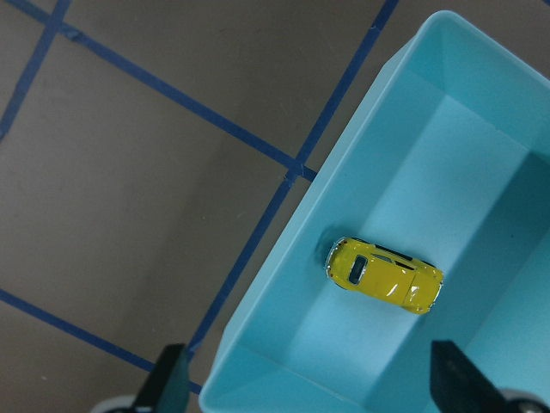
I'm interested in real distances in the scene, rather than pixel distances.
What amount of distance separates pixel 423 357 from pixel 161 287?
0.267 m

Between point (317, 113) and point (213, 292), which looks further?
point (213, 292)

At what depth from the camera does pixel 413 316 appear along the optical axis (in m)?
0.388

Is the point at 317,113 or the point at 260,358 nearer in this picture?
the point at 317,113

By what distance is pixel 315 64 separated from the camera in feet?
1.136

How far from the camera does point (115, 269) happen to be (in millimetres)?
372

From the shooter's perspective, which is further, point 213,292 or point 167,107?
point 213,292

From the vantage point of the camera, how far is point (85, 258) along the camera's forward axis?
0.369 meters

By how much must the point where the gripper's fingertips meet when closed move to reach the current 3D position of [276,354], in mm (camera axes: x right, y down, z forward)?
(-15, 86, 227)

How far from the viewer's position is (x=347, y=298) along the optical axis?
381 millimetres

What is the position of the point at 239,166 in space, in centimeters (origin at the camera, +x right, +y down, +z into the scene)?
(-3.7, -3.4, 35.9)

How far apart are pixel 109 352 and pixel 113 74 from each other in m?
0.260

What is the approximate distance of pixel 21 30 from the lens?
1.093 ft

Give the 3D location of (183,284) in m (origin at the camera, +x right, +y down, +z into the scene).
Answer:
(-0.092, 0.076, 0.376)

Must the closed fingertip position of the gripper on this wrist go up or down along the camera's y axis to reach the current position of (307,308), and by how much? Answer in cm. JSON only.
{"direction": "down", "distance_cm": 4.0}

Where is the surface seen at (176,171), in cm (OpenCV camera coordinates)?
(-9.3, -2.9, 35.8)

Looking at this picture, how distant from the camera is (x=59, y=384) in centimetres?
39.0

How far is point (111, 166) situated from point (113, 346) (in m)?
0.174

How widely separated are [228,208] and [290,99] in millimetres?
113

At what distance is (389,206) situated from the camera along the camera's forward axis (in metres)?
0.367

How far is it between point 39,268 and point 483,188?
0.419 meters

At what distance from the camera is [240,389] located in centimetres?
32.4

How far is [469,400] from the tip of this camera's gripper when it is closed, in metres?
0.063

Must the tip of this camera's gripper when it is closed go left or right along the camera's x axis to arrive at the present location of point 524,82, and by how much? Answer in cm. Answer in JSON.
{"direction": "right", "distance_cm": 15.3}

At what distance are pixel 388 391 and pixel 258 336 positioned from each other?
5.74 inches
